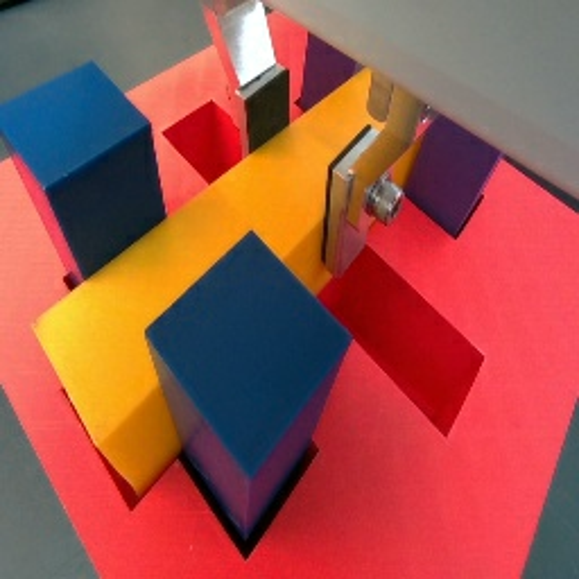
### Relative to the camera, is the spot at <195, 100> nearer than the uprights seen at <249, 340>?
No.

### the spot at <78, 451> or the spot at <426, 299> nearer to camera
The closer one is the spot at <78, 451>.

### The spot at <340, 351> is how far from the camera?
Looks like 70 mm.

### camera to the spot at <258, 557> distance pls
It's roughly 103 mm from the lens.

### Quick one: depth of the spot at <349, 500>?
I'd say 112 mm.

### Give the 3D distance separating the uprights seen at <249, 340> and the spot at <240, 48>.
The distance is about 87 mm.

